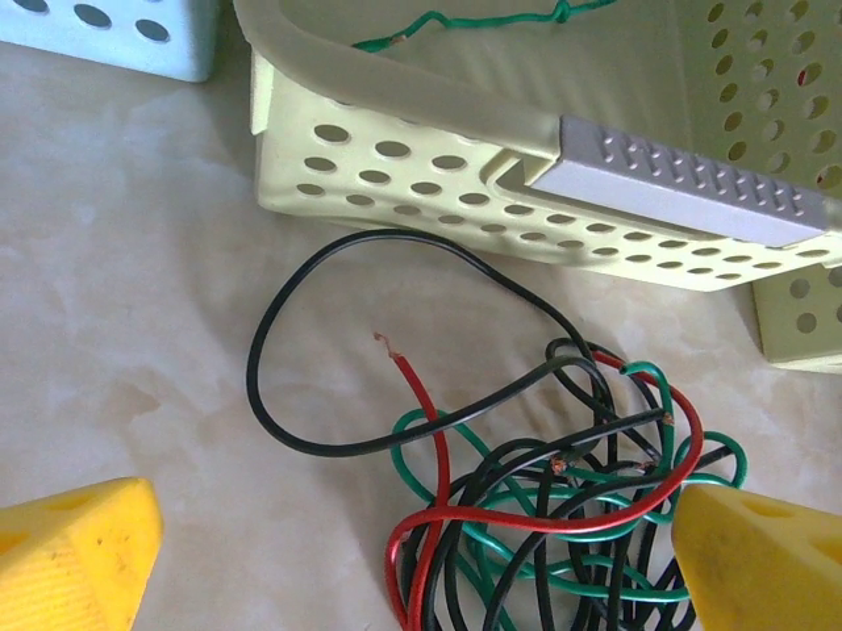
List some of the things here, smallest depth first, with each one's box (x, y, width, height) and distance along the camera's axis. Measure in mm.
- beige plastic basket: [235, 0, 607, 291]; 97 mm
- light blue plastic basket: [0, 0, 221, 82]; 145 mm
- green wire: [391, 362, 356, 269]; 156 mm
- beige plastic basket: [754, 266, 88, 109]; 209 mm

